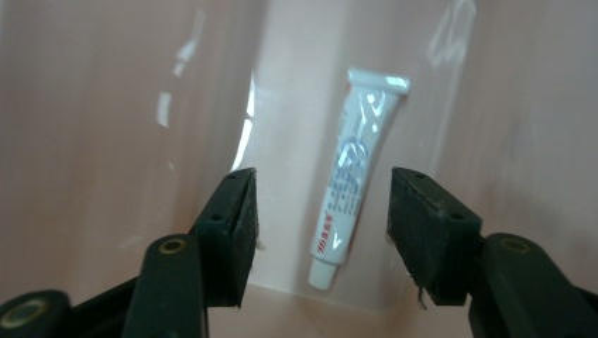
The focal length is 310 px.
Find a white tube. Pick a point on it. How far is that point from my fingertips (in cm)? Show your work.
Where the fingertips would meet: pixel (324, 189), depth ≈ 11.4 cm
White tube: pixel (378, 88), depth ≈ 18.3 cm
Forward = object depth - fingertip depth = 18.3 - 11.4 = 6.9 cm
Right of the fingertips ≈ 3.8 cm
Down from the fingertips ≈ -5.6 cm
Straight-line distance = √(forward² + right² + down²) = √(6.9² + 3.8² + (-5.6)²) = 9.7 cm
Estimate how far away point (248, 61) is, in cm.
19.0
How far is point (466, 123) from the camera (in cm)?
18.2
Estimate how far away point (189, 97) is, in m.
0.193
